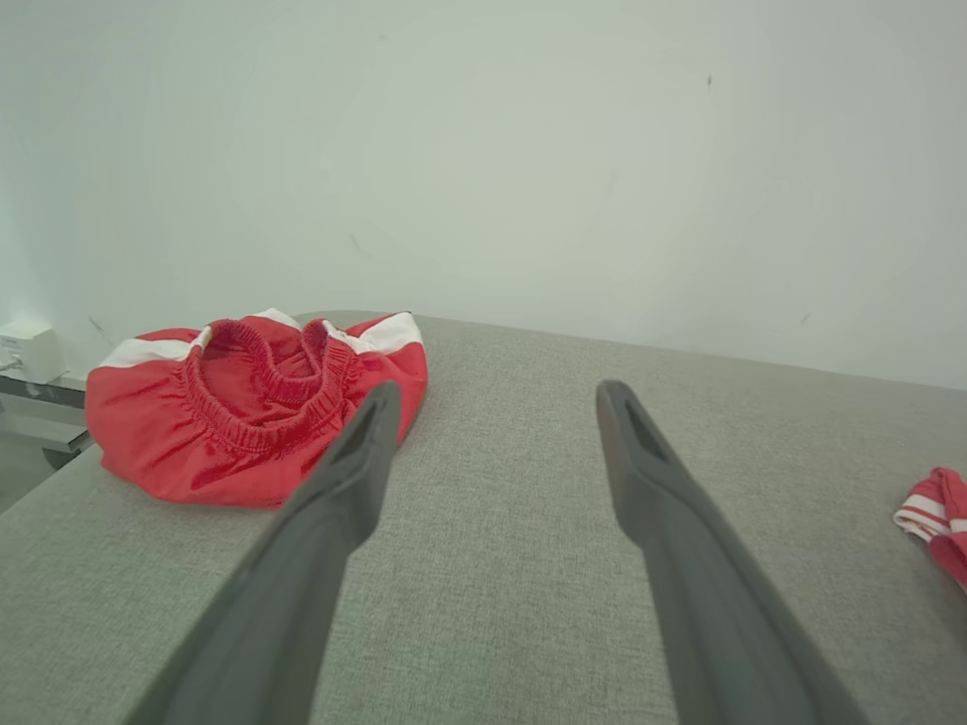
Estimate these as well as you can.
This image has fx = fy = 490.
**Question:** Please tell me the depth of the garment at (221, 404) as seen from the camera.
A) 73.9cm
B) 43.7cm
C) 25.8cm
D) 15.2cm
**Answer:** C) 25.8cm

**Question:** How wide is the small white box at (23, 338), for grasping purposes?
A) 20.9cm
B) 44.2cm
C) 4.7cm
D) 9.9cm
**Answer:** D) 9.9cm

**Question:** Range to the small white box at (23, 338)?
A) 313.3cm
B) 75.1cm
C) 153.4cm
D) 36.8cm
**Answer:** B) 75.1cm

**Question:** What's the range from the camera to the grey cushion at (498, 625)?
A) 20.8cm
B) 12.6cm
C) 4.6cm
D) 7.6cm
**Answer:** A) 20.8cm

